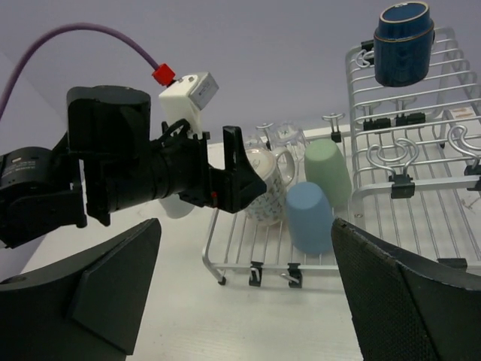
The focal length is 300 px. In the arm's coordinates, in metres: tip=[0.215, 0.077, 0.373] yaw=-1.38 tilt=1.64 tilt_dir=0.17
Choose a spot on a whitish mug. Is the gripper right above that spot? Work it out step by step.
Whitish mug: pixel (267, 201)
Spot straight below the gripper: below the image
Error right in the image ~ -0.050 m
Error up in the image ~ 0.233 m
Image right, in the arm's axes = (cos(yaw), sin(yaw)) = (cos(-1.38), sin(-1.38)) = (0.190, -0.982)
Image up, in the arm's axes = (-sin(yaw), cos(yaw)) = (0.982, 0.190)
Move = error right * image right + error up * image up = -0.050 * (0.190, -0.982) + 0.233 * (0.982, 0.190) = (0.219, 0.093) m
Target = tip + move = (0.215, 0.077) + (0.219, 0.093) = (0.434, 0.170) m
Distance to move = sqrt(0.219**2 + 0.093**2) = 0.238 m
Lined up (within 0.02 m)? 0.238 >= 0.02, so no
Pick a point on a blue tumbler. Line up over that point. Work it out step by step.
Blue tumbler: pixel (308, 218)
Spot straight below the gripper: below the image
Error right in the image ~ 0.013 m
Error up in the image ~ 0.169 m
Image right, in the arm's axes = (cos(yaw), sin(yaw)) = (cos(-1.38), sin(-1.38)) = (0.190, -0.982)
Image up, in the arm's axes = (-sin(yaw), cos(yaw)) = (0.982, 0.190)
Move = error right * image right + error up * image up = 0.013 * (0.190, -0.982) + 0.169 * (0.982, 0.190) = (0.168, 0.019) m
Target = tip + move = (0.215, 0.077) + (0.168, 0.019) = (0.383, 0.096) m
Distance to move = sqrt(0.168**2 + 0.019**2) = 0.169 m
Lined up before moving (within 0.02 m)? 0.169 >= 0.02, so no
